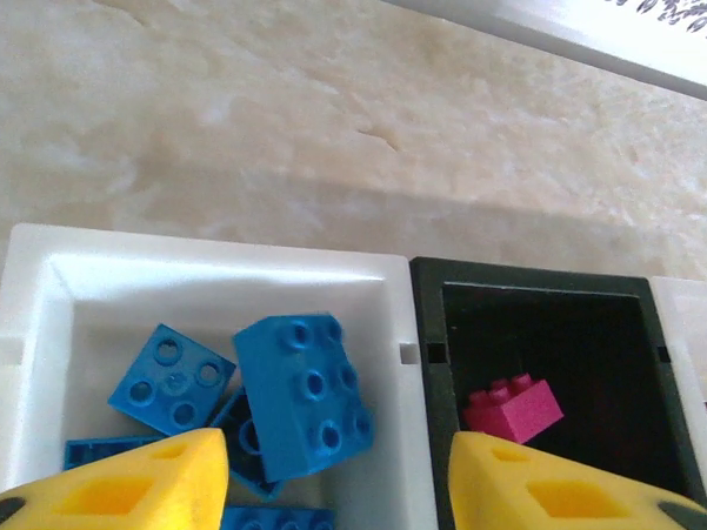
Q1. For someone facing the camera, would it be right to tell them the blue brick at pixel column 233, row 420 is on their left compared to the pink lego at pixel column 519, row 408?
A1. no

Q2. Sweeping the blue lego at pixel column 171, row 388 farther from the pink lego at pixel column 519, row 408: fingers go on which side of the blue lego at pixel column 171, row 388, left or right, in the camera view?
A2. right

